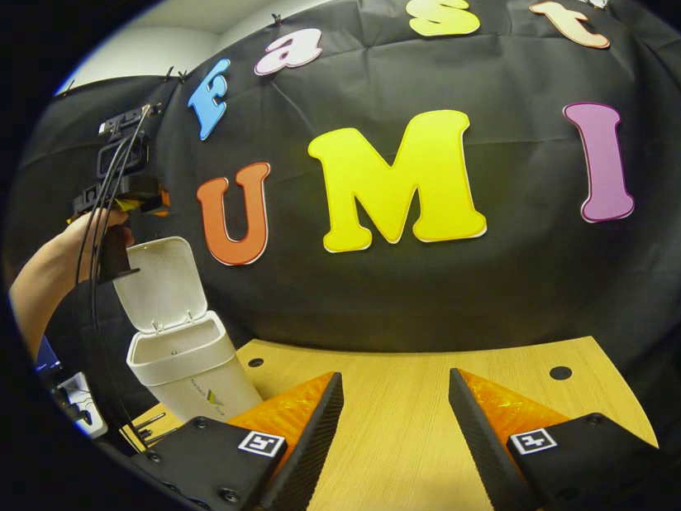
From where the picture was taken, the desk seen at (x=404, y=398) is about 50.1 cm away.
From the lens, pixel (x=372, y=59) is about 49.9 cm away.
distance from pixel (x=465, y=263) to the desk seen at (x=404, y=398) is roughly 37.4 cm
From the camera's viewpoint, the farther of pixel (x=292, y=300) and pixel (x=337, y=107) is pixel (x=292, y=300).
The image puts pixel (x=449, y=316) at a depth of 58.0 cm.
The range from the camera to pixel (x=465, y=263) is 51.4 cm.
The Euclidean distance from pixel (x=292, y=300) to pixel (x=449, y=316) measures 41.9 cm.
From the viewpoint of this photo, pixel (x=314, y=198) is 62.0 cm away.
